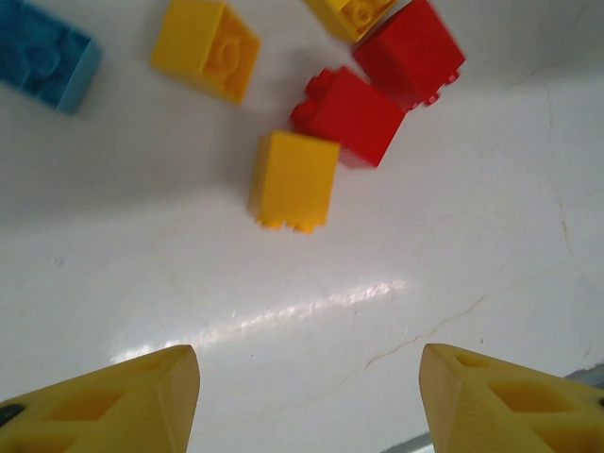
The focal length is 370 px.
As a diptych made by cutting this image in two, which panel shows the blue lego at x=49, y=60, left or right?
left
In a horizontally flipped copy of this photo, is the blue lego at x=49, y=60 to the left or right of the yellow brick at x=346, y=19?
right
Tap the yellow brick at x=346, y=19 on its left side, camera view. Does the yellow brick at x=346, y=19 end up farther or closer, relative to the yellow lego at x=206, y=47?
farther
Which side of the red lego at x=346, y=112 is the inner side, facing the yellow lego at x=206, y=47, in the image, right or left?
left
